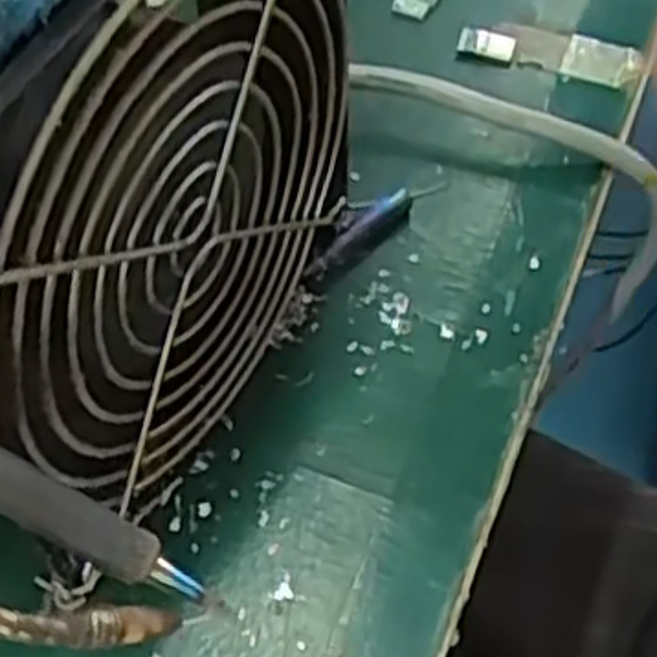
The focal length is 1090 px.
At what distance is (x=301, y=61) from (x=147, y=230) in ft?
0.160

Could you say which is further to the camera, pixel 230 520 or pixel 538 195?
pixel 538 195

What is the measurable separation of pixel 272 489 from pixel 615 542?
0.281 metres

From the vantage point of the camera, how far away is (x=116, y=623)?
0.503 ft

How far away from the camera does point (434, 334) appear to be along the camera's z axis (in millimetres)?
268

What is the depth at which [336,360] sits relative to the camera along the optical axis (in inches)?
10.38

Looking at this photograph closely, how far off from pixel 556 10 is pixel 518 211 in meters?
0.076

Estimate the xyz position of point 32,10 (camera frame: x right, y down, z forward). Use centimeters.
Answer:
(-4.0, -4.3, 15.3)

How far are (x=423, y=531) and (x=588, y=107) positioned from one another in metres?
0.137

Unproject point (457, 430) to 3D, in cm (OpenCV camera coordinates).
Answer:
(3.1, 2.4, 25.5)

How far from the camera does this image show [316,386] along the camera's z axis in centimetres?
26.0

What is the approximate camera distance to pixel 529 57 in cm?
31.4

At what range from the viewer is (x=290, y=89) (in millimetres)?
218

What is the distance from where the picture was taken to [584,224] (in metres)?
0.285

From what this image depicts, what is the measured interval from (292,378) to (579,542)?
0.875 feet

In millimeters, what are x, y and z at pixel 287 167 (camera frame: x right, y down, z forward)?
(-9, -33, 234)

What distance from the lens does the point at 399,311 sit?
0.271m

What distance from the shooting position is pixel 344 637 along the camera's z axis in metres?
0.228

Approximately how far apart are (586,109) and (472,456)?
114 mm
